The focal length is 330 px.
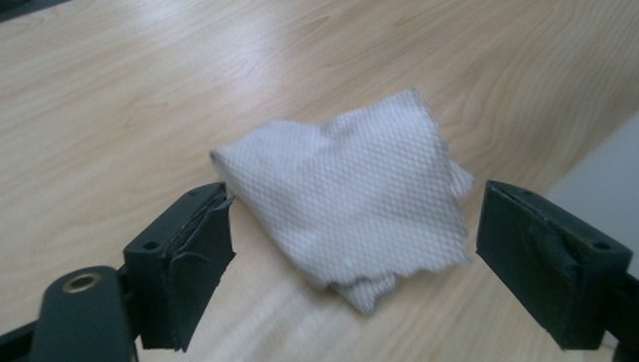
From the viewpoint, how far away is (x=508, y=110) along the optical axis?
9.57 inches

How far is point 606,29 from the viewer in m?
0.313

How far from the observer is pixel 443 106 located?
24.4 cm

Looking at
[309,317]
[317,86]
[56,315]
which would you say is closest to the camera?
[56,315]

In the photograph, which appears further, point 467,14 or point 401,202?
point 467,14

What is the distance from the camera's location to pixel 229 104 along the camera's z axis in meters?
0.236

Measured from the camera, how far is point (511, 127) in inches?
9.20

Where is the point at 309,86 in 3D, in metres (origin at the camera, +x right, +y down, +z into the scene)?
(-0.008, -0.072, 0.251)

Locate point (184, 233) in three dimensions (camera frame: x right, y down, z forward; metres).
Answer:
(-0.031, 0.012, 0.074)

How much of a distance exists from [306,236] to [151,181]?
0.345 ft

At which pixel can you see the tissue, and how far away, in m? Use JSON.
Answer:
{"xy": [350, 196], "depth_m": 0.164}

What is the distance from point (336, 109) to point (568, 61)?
215 millimetres

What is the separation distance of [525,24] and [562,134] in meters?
0.146

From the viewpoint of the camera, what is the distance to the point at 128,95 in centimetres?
23.8

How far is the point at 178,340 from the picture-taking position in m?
0.072

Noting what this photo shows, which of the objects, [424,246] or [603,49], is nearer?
[424,246]

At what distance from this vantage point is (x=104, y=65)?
25.6 centimetres

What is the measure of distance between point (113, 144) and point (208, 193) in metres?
0.162
